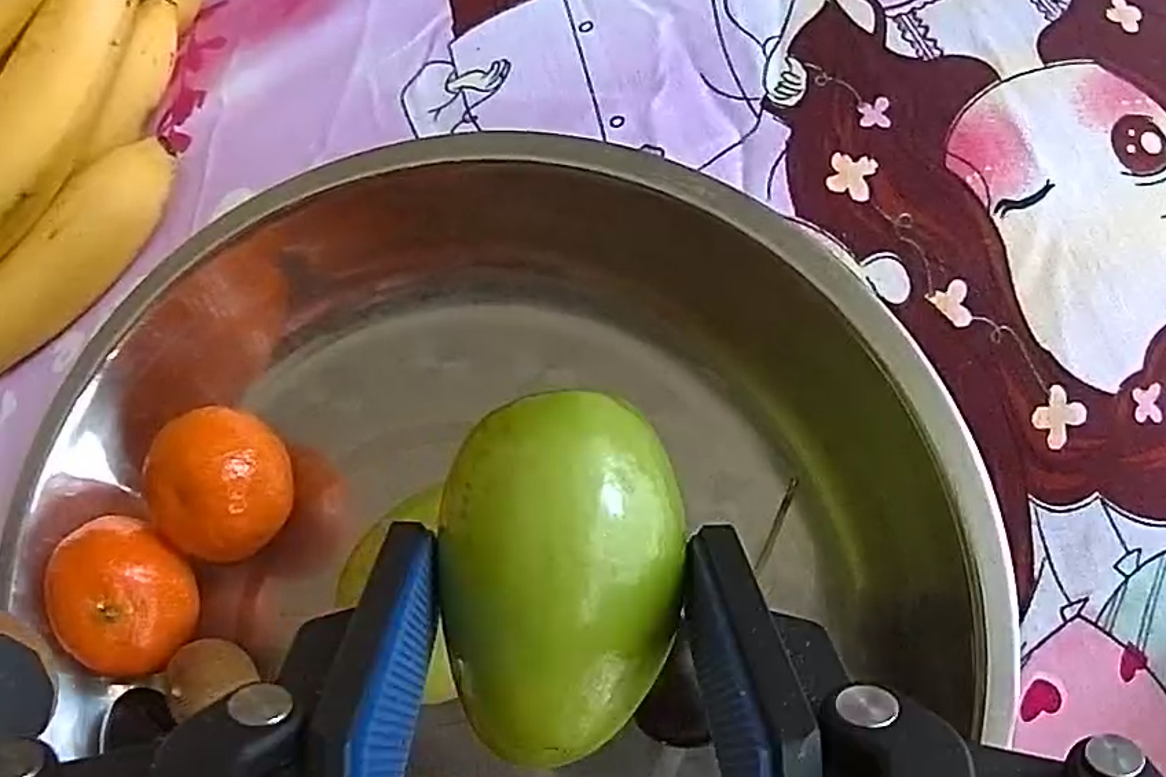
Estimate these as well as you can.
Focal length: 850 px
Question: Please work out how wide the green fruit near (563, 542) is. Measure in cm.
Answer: 3.2

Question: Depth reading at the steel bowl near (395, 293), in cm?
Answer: 21.2

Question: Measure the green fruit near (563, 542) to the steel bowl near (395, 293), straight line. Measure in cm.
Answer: 12.1

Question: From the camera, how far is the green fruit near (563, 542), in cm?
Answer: 10.4

